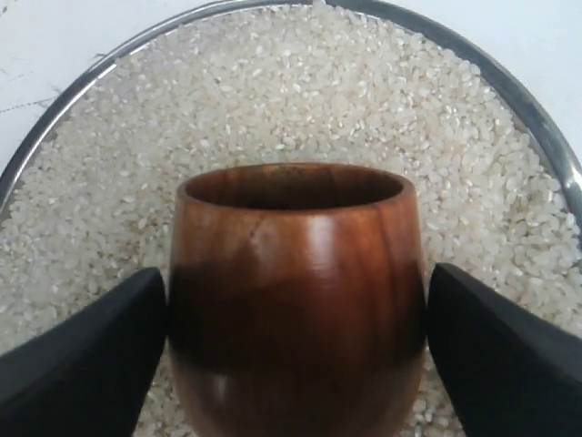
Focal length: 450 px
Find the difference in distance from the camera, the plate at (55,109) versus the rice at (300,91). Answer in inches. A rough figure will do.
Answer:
Approximately 1 inch.
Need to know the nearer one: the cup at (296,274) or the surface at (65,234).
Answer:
The cup at (296,274) sits closer.
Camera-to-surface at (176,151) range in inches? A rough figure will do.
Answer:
That's 7 inches.
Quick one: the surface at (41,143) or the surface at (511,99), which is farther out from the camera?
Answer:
The surface at (41,143) is deeper.
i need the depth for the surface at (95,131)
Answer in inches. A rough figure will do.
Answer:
Depth: 8 inches.
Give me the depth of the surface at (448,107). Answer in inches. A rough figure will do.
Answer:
Roughly 6 inches.
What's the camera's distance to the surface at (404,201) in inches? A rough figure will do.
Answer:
It's 4 inches away.
